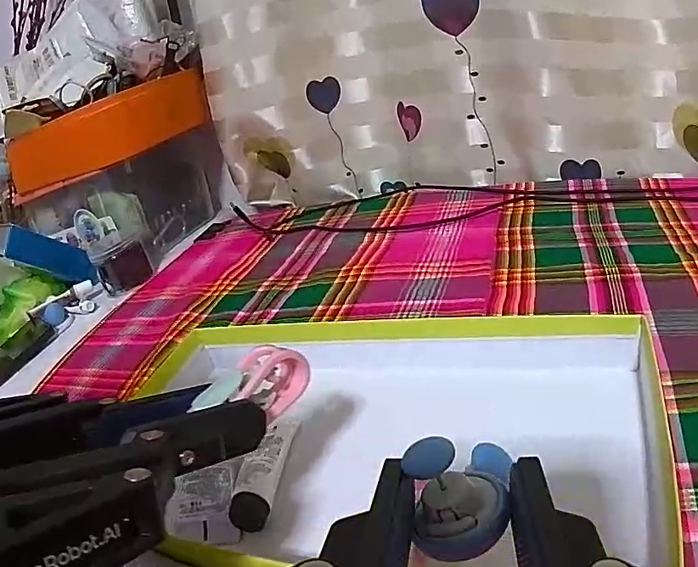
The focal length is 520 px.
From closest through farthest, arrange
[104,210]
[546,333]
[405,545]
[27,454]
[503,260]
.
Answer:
[405,545]
[27,454]
[546,333]
[503,260]
[104,210]

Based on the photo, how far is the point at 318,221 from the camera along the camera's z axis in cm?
60.5

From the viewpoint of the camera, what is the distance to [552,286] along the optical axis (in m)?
0.352

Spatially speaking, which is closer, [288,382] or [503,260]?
[288,382]

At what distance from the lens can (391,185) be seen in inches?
26.08

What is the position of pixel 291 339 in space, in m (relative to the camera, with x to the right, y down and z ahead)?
(-0.037, 0.035, 0.326)

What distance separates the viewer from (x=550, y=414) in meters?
0.239

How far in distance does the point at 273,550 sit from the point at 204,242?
507mm

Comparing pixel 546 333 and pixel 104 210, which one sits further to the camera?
pixel 104 210

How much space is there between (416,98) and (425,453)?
548mm

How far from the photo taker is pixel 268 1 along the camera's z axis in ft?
1.810

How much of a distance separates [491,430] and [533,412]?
24 millimetres

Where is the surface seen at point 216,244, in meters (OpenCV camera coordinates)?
(-0.167, -0.050, 0.636)

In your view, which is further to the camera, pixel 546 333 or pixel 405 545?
pixel 546 333

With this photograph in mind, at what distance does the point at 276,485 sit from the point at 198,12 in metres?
0.560

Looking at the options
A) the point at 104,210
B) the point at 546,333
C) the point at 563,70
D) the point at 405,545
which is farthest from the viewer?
the point at 104,210

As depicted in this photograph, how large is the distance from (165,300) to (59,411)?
1.185 ft

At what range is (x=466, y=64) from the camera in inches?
21.22

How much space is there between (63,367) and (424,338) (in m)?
0.371

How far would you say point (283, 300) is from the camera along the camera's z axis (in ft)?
1.435

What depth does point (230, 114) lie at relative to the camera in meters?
0.625

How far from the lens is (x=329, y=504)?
8.97 inches

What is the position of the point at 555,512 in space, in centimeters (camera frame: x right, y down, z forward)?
(3.9, 4.5, 8.9)
